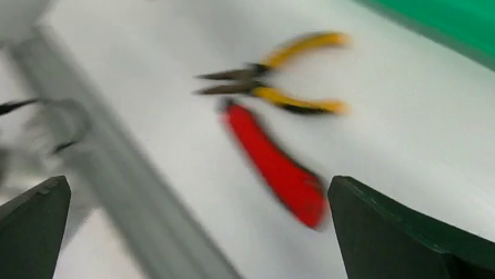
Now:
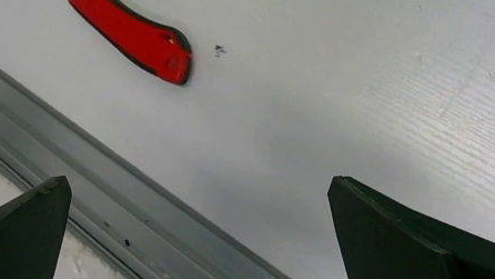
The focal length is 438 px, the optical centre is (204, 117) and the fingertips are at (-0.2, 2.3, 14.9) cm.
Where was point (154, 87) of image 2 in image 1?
[289, 222]
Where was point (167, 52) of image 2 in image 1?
[304, 194]
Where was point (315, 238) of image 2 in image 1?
out of view
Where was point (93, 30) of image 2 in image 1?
[241, 151]
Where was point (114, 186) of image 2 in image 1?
out of view
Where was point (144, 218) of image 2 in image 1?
out of view
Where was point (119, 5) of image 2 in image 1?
[266, 136]
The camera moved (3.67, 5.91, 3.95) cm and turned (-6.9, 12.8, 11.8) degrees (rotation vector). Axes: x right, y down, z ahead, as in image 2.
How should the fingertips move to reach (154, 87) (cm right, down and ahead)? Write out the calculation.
Same point in image 1: (289, 222)
Lens distortion: small
Without the rotation = (289, 222) rotated by (6.9, -12.8, -11.8) degrees = (203, 157)
Disparity in y = 157 − 87 = 70 px
Pixels from centre = 157 − 117 = 40 px
Depth = (focal length × move down − pixels from centre × move ahead) / disparity = (438 × 5.91 − 40 × 3.95) / 70 = (2588.58 − 158) / 70 = 2430.58 / 70 = 34.7 cm
Right of the camera = (x − centre x) × depth / focal length = (154 − 204) × 34.7 / 438 = -4.0 cm
Down from the camera = (y − centre y) × depth / focal length = (87 − 117) × 34.7 / 438 = -2.4 cm
Offset = (right, down, depth) − fingertips = (-4.0, -2.4, 34.7) − (-0.2, 2.3, 14.9) = (-3.8, -4.7, 19.8) cm
Would closing now pinch that exact spot? no
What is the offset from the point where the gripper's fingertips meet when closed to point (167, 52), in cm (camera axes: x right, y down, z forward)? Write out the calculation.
Same point in image 1: (304, 194)
Lens distortion: small
Without the rotation = (304, 194) rotated by (6.9, -12.8, -11.8) degrees = (212, 128)
Disparity in y = 128 − 52 = 76 px
Pixels from centre = 128 − 117 = 11 px
Depth = (focal length × move down − pixels from centre × move ahead) / disparity = (438 × 5.91 − 11 × 3.95) / 76 = (2588.58 − 43.45) / 76 = 2545.13 / 76 = 33.5 cm
Right of the camera = (x − centre x) × depth / focal length = (167 − 204) × 33.5 / 438 = -2.8 cm
Down from the camera = (y − centre y) × depth / focal length = (52 − 117) × 33.5 / 438 = -5.0 cm
Offset = (right, down, depth) − fingertips = (-2.8, -5.0, 33.5) − (-0.2, 2.3, 14.9) = (-2.6, -7.3, 18.6) cm
Would closing now pinch that exact spot? no
